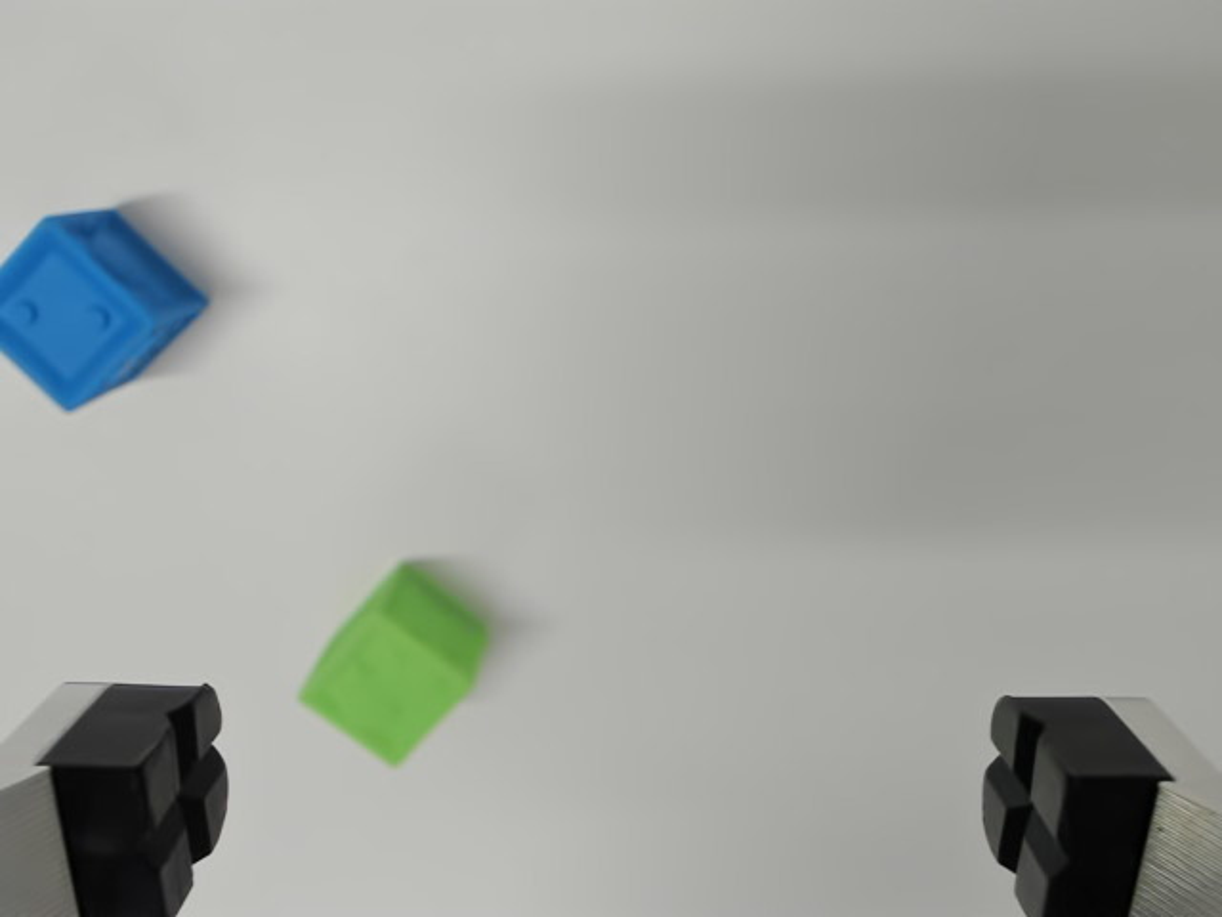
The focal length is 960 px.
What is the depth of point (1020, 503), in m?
0.447
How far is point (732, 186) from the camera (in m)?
0.404
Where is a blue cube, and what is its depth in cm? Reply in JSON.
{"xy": [90, 304], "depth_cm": 37.3}
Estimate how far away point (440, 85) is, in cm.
39.1
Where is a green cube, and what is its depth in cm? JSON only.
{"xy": [398, 658], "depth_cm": 41.0}
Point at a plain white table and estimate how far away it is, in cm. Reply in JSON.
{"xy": [802, 383], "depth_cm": 42.9}
